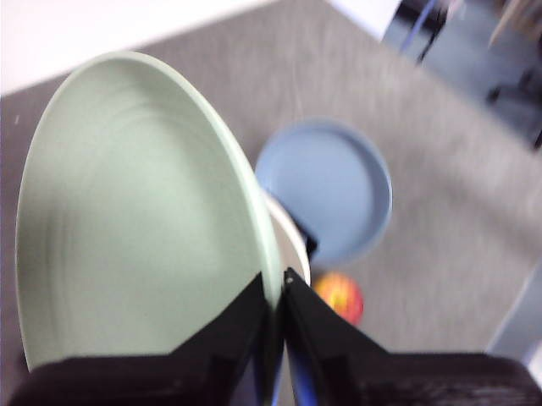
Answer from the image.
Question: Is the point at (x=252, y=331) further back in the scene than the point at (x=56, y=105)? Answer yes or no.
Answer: No

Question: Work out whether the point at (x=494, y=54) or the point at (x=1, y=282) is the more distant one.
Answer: The point at (x=494, y=54)

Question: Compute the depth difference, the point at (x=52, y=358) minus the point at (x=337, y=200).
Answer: -29.9 centimeters

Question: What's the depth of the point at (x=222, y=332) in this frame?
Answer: 8.7 centimeters

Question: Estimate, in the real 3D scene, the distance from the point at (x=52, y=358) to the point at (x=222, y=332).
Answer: 18.2 centimeters

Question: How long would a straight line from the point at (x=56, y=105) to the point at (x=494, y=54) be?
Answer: 293.6 centimeters

